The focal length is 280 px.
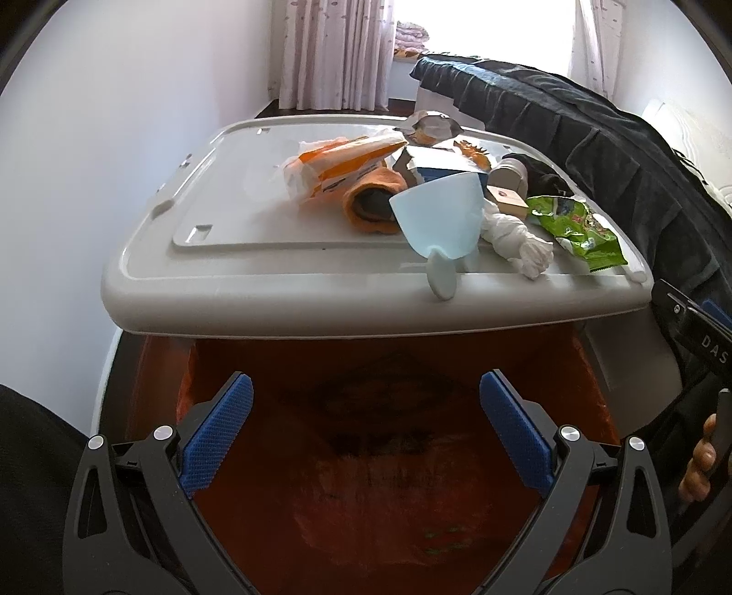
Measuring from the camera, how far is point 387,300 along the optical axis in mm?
172

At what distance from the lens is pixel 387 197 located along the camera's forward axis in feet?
0.638

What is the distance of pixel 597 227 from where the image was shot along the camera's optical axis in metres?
0.182

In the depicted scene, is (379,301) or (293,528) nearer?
(379,301)

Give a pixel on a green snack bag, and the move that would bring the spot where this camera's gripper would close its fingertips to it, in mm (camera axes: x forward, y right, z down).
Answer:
(577,229), offset (75, 196, -99)

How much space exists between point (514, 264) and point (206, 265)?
9.23 inches

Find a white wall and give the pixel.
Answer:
(92, 183)

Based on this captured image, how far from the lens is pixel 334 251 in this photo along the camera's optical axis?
8.11 inches

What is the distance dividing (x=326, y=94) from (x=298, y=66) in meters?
0.311

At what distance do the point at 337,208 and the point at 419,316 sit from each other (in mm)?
126

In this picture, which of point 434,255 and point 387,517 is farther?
point 387,517

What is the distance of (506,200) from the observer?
214 millimetres

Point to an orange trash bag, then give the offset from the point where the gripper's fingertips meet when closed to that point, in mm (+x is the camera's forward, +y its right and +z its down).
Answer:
(366, 458), offset (254, -2, 213)

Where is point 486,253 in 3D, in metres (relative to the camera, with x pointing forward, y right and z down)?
(0.213, 0.096, -0.036)

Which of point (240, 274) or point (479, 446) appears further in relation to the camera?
point (479, 446)

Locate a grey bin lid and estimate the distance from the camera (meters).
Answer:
(275, 284), 0.169 meters

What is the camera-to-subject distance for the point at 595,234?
176mm

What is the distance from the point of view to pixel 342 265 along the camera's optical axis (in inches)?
7.68

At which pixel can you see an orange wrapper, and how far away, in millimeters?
[339,165], 202 millimeters

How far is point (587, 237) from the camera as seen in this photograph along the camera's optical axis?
0.182 meters

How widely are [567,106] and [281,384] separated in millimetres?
718

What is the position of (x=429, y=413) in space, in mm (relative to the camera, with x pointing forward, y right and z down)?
(352, 84, 157)

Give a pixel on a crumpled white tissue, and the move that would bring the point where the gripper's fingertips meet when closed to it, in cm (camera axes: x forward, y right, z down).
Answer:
(517,238), offset (5.7, 11.3, -7.9)
